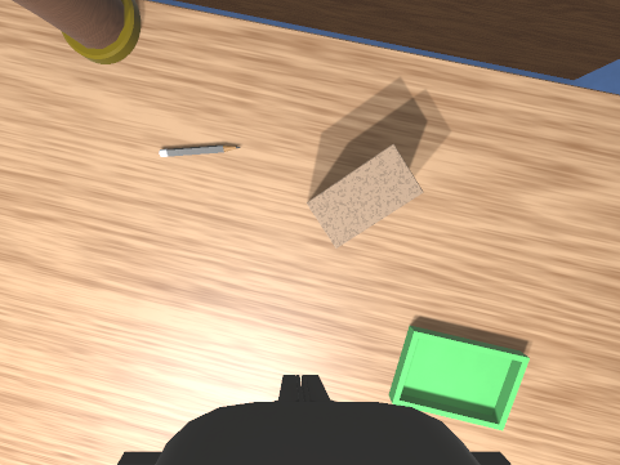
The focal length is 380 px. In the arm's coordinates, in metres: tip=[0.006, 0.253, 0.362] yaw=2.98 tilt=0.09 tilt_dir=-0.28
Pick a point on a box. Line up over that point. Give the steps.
Box: pixel (365, 196)
Spot straight below the gripper: (307, 264)
Offset right in the picture ≈ 0.054 m
Offset up in the picture ≈ 0.082 m
Picture right, in the arm's axes = (cos(yaw), sin(yaw)) = (cos(2.98), sin(2.98)) = (-0.987, 0.161)
Picture up, in the arm's axes = (-sin(yaw), cos(yaw)) = (-0.161, -0.987)
Move = offset right × picture right + offset up × picture up = 0.054 × (-0.987, 0.161) + 0.082 × (-0.161, -0.987) = (-0.067, -0.072) m
New position = tip + move = (0.006, 0.253) + (-0.067, -0.072) = (-0.061, 0.181) m
Distance to move = √((-0.067)² + (-0.072)²) = 0.098 m
Lined up before the move (within 0.02 m)? 0.098 ≥ 0.02, so no
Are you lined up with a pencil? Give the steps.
Pencil: pixel (196, 150)
Spot straight below the gripper: (307, 264)
Offset right in the picture ≈ -0.134 m
Offset up in the picture ≈ 0.137 m
Picture right, in the arm's axes = (cos(yaw), sin(yaw)) = (cos(2.98), sin(2.98)) = (-0.987, 0.161)
Picture up, in the arm's axes = (-sin(yaw), cos(yaw)) = (-0.161, -0.987)
Move = offset right × picture right + offset up × picture up = -0.134 × (-0.987, 0.161) + 0.137 × (-0.161, -0.987) = (0.110, -0.157) m
New position = tip + move = (0.006, 0.253) + (0.110, -0.157) = (0.116, 0.096) m
Distance to move = √(0.110² + (-0.157)²) = 0.192 m
Lined up (within 0.02 m)? 0.192 ≥ 0.02, so no
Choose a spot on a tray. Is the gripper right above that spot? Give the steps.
Tray: pixel (458, 378)
Spot straight below the gripper: (307, 264)
Offset right in the picture ≈ 0.190 m
Offset up in the picture ≈ -0.141 m
Picture right, in the arm's axes = (cos(yaw), sin(yaw)) = (cos(2.98), sin(2.98)) = (-0.987, 0.161)
Picture up, in the arm's axes = (-sin(yaw), cos(yaw)) = (-0.161, -0.987)
Move = offset right × picture right + offset up × picture up = 0.190 × (-0.987, 0.161) + (-0.141) × (-0.161, -0.987) = (-0.165, 0.170) m
New position = tip + move = (0.006, 0.253) + (-0.165, 0.170) = (-0.159, 0.423) m
Distance to move = √((-0.165)² + 0.170²) = 0.237 m
Lined up (within 0.02 m)? 0.237 ≥ 0.02, so no
